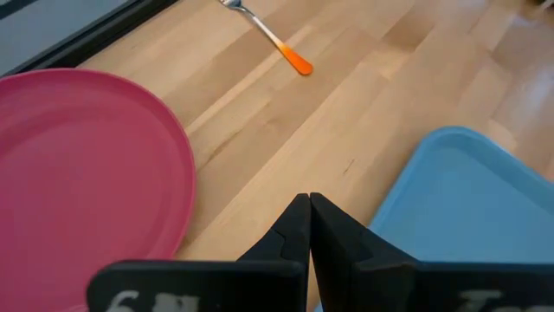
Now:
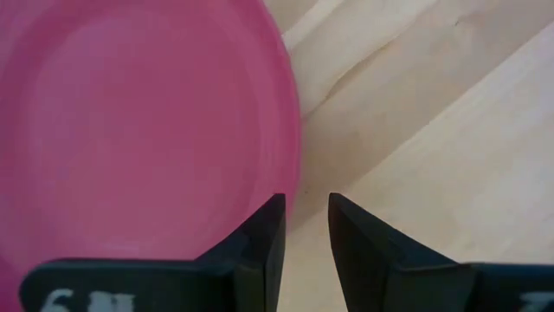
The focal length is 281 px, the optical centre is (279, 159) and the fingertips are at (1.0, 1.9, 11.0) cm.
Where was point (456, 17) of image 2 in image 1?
[266, 121]
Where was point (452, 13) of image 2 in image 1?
[264, 119]
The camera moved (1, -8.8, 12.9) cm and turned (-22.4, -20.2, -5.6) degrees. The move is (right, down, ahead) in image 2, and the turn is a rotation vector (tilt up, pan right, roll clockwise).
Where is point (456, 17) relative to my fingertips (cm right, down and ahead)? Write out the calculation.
In image 1: (266, 121)
Lens distortion: small
With the camera's turn undone = (266, 121) rotated by (22.4, 20.2, 5.6) degrees = (386, -7)
Disparity in x = 386 - 456 = -70 px
Pixels from centre = 386 - 279 = 107 px
Depth = (focal length · move right - pixels from centre · move ahead) / disparity = (281 · 1 - 107 · 12.9) / (-70) = (281 - 1380.3) / (-70) = -1099.3 / (-70) = 15.7 cm
Right of the camera ≈ 10.1 cm
Down from the camera ≈ -8.0 cm
From the fingertips = (right, down, depth) - fingertips = (10.1, -8.0, 15.7) - (1.0, 1.9, 11.0) = (9.1, -9.9, 4.7) cm
Between the fingers? no
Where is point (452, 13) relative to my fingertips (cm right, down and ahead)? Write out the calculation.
In image 1: (264, 119)
Lens distortion: small
With the camera's turn undone = (264, 119) rotated by (22.4, 20.2, 5.6) degrees = (384, -9)
Disparity in x = 384 - 452 = -68 px
Pixels from centre = 384 - 279 = 105 px
Depth = (focal length · move right - pixels from centre · move ahead) / disparity = (281 · 1 - 105 · 12.9) / (-68) = (281 - 1354.5) / (-68) = -1073.5 / (-68) = 15.8 cm
Right of the camera ≈ 9.9 cm
Down from the camera ≈ -8.4 cm
From the fingertips = (right, down, depth) - fingertips = (9.9, -8.4, 15.8) - (1.0, 1.9, 11.0) = (8.9, -10.3, 4.8) cm
Between the fingers? no
